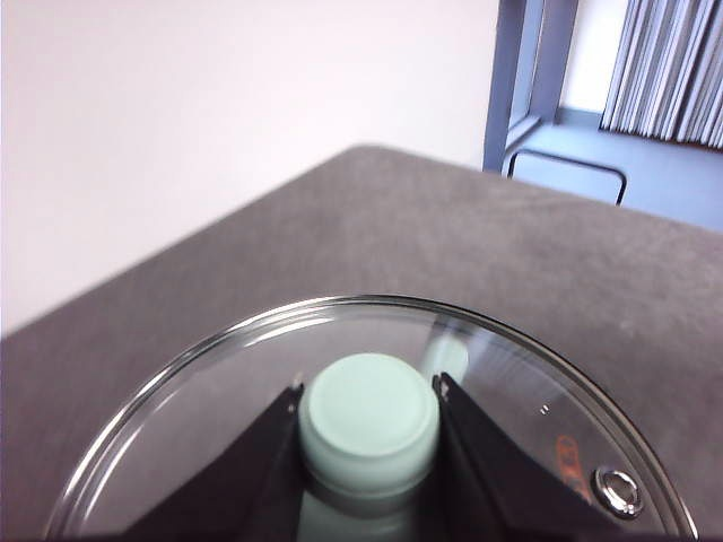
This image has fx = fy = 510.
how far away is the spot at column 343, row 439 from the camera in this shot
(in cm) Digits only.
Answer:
9.3
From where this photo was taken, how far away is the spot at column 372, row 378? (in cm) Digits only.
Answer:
10.5
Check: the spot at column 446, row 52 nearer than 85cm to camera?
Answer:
No.
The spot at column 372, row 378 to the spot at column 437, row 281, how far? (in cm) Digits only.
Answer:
50.7
